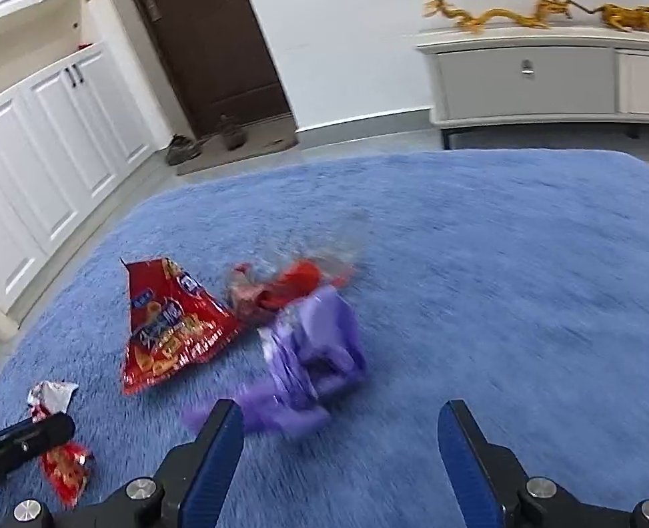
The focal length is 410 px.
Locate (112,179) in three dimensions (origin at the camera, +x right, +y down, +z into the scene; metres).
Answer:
(-1.210, -0.502, 2.092)

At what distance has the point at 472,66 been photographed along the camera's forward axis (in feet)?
3.610

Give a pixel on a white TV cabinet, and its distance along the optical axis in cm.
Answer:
(615, 79), 96.6 cm

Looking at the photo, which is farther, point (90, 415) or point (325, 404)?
point (90, 415)

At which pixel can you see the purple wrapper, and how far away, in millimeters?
(308, 361), 184 millimeters

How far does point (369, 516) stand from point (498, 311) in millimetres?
121

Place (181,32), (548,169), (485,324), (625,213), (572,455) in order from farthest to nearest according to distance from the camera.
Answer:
(181,32), (548,169), (625,213), (485,324), (572,455)

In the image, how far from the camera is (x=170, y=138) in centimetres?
237.3

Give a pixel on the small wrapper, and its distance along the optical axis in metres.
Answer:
(64, 459), 0.195 metres

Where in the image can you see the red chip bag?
(169, 326)

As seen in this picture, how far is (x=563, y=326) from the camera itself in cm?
17.7

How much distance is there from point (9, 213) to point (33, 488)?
1809 millimetres

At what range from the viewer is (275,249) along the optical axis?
1.015 ft

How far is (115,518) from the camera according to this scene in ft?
0.202

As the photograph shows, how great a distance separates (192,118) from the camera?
2482 mm

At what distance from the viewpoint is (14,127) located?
1.448 metres

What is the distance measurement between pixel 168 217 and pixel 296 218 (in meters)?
0.184

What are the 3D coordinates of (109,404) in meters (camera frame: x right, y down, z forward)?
(-0.147, 0.091, 0.238)

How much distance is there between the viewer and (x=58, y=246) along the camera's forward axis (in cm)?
172.9

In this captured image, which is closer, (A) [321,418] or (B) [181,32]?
(A) [321,418]

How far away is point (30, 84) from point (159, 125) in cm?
91.7

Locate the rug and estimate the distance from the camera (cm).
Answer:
(547, 307), 18.9 cm
